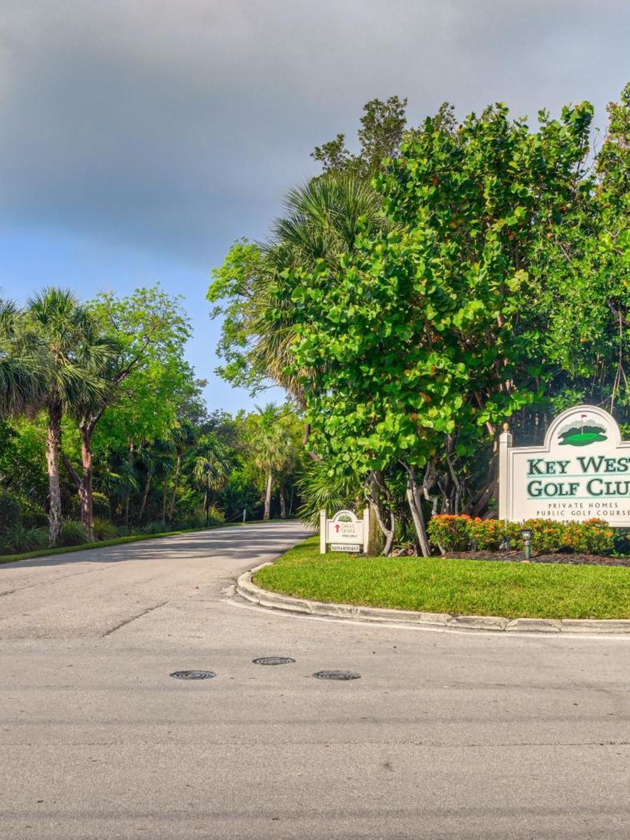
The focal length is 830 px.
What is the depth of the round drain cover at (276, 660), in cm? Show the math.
Opposite edges: (252, 660), (295, 661)
Physical size: about 40.7 cm
Size in the image = sqrt((295 - 252)^2 + (661 - 660)^2) = 43 px
Distance from the camera = focal length * physical size / size in the image = 830 * 40.7 / 43 = 785.6 cm
